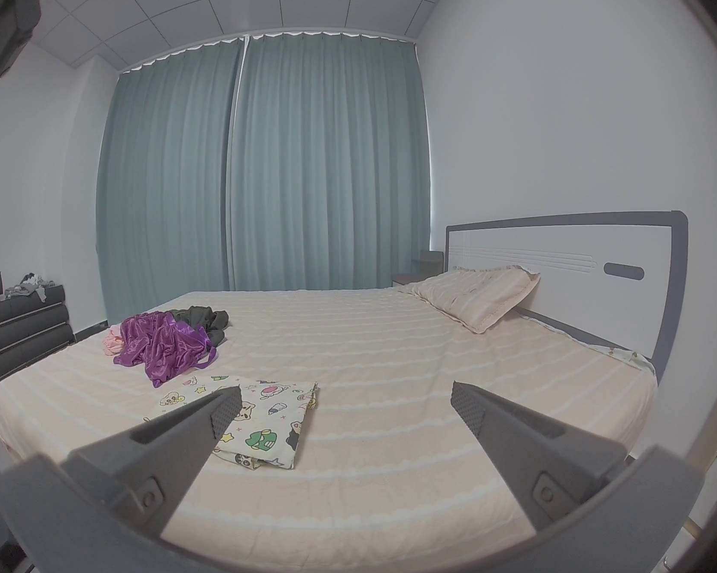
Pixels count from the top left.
Input: How far from the camera would you say the surface at column 304, row 109 is (feet)?
Output: 5.0 ft
Input: I want to know how far the surface at column 350, row 249 is from the surface at column 254, row 287. [feet]
Output: 2.8 ft
Input: What's the distance to the surface at column 350, row 249 from the camera position (feet)?
Output: 6.0 ft
Input: Judging by depth only, is the surface at column 267, row 252 nearer to the viewer than the surface at column 368, row 365?
Output: No
Input: Is the surface at column 254, row 287 set back farther from the camera than the surface at column 415, row 415?
Output: Yes
Input: Camera distance of the surface at column 283, row 369 (feet)?
Output: 1.8 ft
